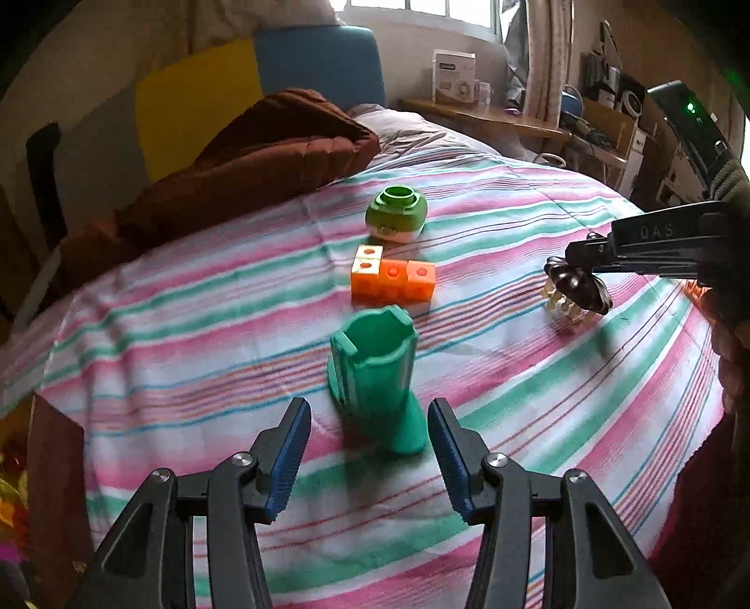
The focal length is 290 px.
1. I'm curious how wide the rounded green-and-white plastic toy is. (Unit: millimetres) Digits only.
53
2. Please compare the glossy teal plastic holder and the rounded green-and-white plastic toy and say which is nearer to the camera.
glossy teal plastic holder
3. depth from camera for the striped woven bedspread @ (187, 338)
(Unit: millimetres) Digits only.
185
